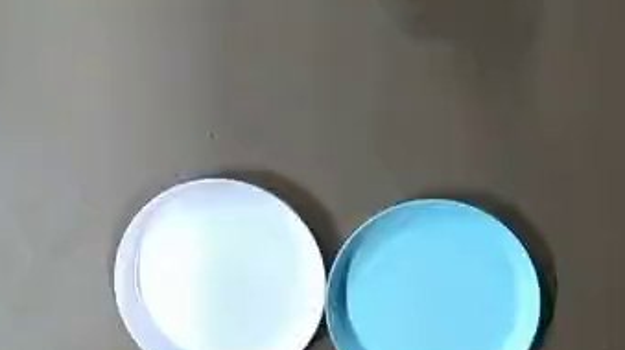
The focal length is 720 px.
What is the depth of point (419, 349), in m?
0.633
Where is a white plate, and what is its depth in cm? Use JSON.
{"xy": [222, 282], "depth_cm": 62.9}
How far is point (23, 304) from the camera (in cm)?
64.6
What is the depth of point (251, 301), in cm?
63.0
